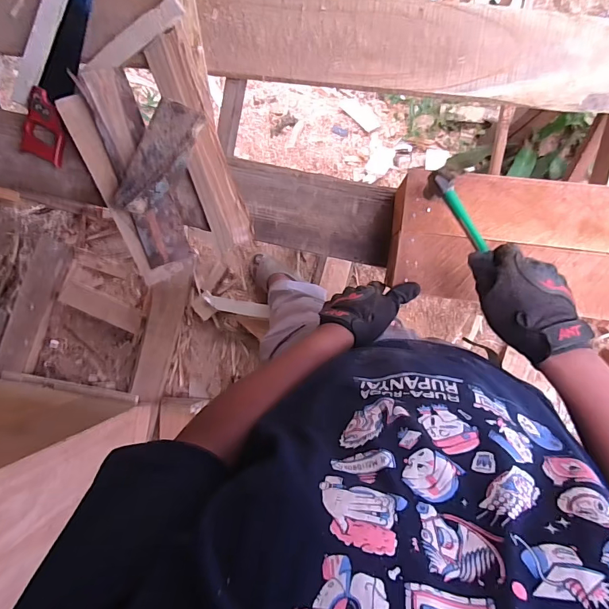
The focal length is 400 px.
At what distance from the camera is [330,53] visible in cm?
76.2

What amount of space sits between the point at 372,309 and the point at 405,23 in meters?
0.585

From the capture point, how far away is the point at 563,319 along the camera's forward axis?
0.410 metres

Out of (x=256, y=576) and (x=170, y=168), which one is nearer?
(x=256, y=576)

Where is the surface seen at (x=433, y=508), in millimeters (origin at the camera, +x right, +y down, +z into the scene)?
(78, 122, 241)

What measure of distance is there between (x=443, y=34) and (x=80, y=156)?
743mm

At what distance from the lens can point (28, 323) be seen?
149.0 cm

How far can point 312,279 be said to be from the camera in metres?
1.409

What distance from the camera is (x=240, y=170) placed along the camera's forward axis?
0.796 metres

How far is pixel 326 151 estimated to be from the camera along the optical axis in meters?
1.603

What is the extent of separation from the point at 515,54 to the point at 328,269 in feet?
2.567

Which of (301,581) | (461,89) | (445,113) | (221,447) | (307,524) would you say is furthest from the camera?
(445,113)

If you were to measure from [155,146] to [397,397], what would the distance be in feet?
2.161

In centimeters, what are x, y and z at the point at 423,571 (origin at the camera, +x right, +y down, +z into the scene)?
(6.1, 13.4, 20.3)

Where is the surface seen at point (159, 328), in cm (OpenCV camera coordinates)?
(-51.1, 8.4, 143.8)

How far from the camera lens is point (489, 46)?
731 millimetres

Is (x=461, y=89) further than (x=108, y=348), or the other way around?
(x=108, y=348)

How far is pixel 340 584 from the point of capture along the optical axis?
0.193 m

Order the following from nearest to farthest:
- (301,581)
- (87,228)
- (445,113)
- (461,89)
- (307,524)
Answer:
(301,581)
(307,524)
(461,89)
(87,228)
(445,113)

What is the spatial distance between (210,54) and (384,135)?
3.664ft

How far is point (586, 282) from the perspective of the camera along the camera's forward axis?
55.7 cm

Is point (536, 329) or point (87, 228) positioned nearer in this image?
point (536, 329)

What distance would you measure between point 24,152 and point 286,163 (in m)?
0.888
